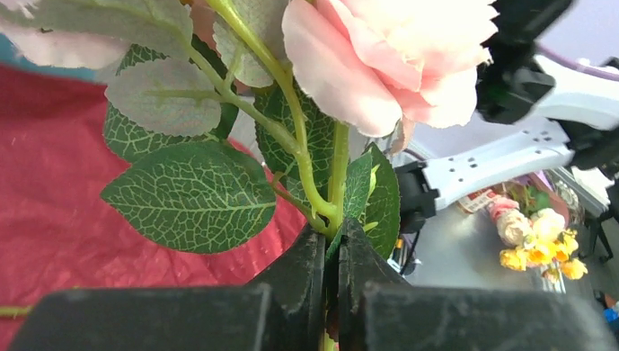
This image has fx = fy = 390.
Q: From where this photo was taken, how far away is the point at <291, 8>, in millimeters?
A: About 83 millimeters.
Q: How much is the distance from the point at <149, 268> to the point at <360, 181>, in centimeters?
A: approx 36.8 centimeters
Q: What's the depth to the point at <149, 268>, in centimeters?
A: 42.9 centimeters.
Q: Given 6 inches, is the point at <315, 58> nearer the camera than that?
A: Yes.
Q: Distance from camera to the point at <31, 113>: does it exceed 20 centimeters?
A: Yes.
